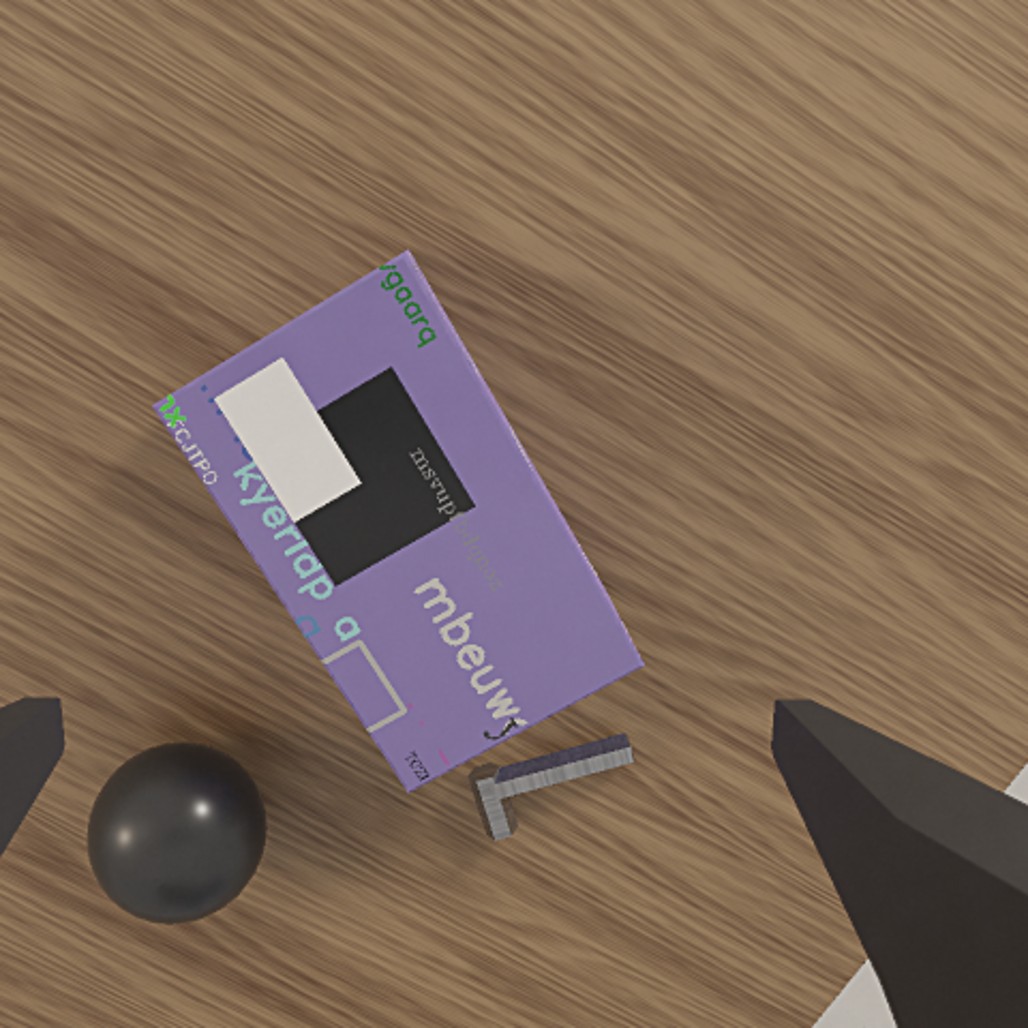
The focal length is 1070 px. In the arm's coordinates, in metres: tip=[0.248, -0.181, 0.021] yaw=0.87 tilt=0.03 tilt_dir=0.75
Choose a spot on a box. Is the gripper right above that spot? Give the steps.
Box: pixel (401, 523)
Going straight down, the gripper lands at: (419, 526)
Gap right in the picture ≈ -0.003 m
Gap up in the picture ≈ 0.000 m
Picture right, in the arm's axes = (cos(yaw), sin(yaw)) = (cos(0.87), sin(0.87)) = (0.645, 0.764)
Picture up, in the arm's axes = (-sin(yaw), cos(yaw)) = (-0.764, 0.645)
Move = gap right × picture right + gap up × picture up = -0.003 × (0.645, 0.764) + 0.000 × (-0.764, 0.645) = (-0.002, -0.002) m
New position = tip + move = (0.248, -0.181) + (-0.002, -0.002) = (0.246, -0.183) m
Length of the move = √((-0.002)² + (-0.002)²) = 0.003 m
Lined up (within 0.02 m)? 0.003 < 0.02, so yes
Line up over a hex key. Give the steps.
Hex key: pixel (540, 774)
Going straight down, the gripper lands at: (419, 526)
Gap right in the picture ≈ 0.028 m
Gap up in the picture ≈ -0.072 m
Picture right, in the arm's axes = (cos(yaw), sin(yaw)) = (cos(0.87), sin(0.87)) = (0.645, 0.764)
Picture up, in the arm's axes = (-sin(yaw), cos(yaw)) = (-0.764, 0.645)
Move = gap right × picture right + gap up × picture up = 0.028 × (0.645, 0.764) + (-0.072) × (-0.764, 0.645) = (0.073, -0.025) m
New position = tip + move = (0.248, -0.181) + (0.073, -0.025) = (0.321, -0.206) m
Length of the move = √(0.073² + (-0.025)²) = 0.077 m
Lined up to begin with (within 0.02 m)? 0.077 ≥ 0.02, so no
